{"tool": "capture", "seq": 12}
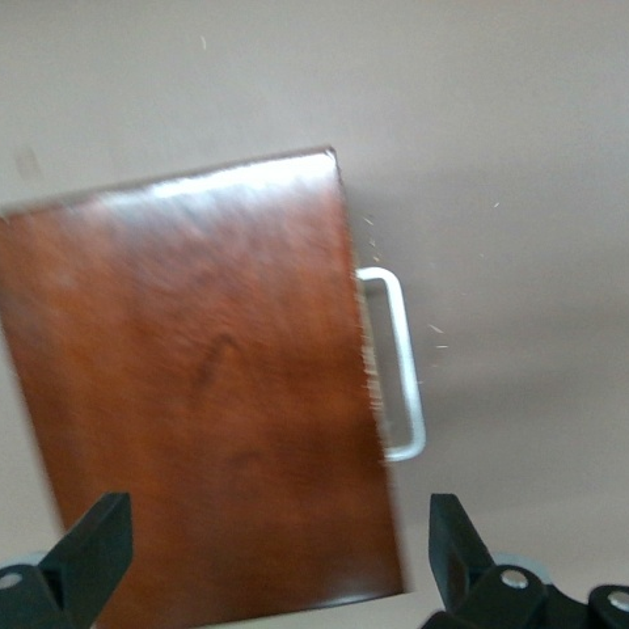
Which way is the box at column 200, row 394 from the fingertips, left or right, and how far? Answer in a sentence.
Relative to the jaws, the side-to-side position of the box at column 200, row 394 is 73 mm to the left.
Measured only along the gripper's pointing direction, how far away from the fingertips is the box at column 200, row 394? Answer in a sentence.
The approach-axis offset between the TCP and the box at column 200, row 394 is 204 mm.
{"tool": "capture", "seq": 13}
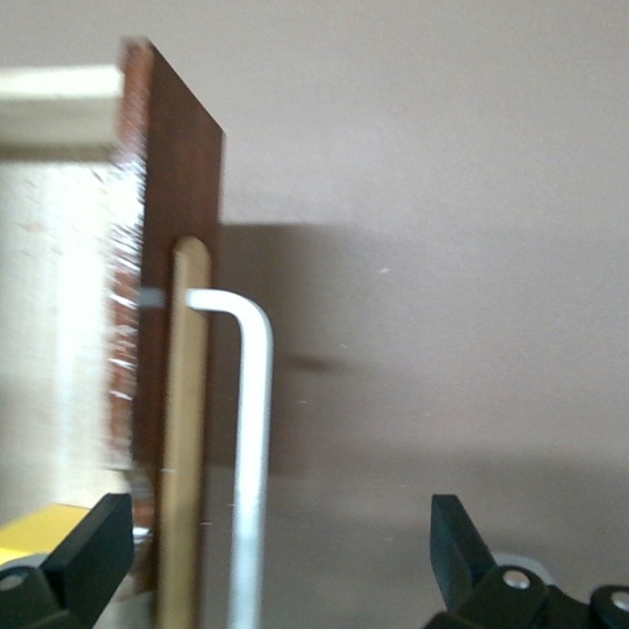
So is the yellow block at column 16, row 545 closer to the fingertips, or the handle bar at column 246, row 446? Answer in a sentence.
Comparing distances from the fingertips to the yellow block at column 16, row 545 and to the handle bar at column 246, row 446, the shorter one belongs to the handle bar.
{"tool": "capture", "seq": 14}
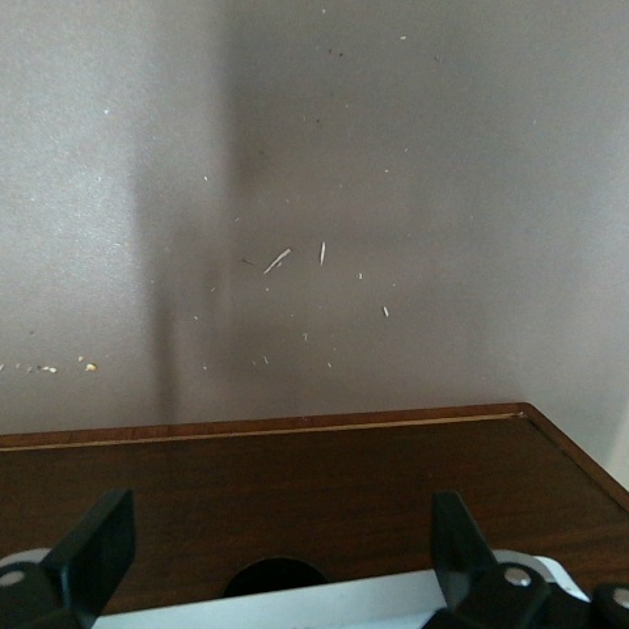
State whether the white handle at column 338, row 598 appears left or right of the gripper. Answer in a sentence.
With the gripper as reference, the white handle at column 338, row 598 sits to the right.
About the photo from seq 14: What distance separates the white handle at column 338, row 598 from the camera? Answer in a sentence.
Seen from the camera, the white handle at column 338, row 598 lies at a depth of 143 mm.
